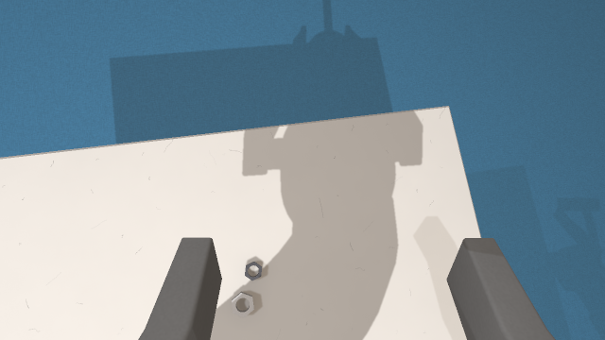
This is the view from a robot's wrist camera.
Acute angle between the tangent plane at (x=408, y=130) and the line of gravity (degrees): 90°
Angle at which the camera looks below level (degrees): 76°
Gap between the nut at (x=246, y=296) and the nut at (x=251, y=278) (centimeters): 1 cm
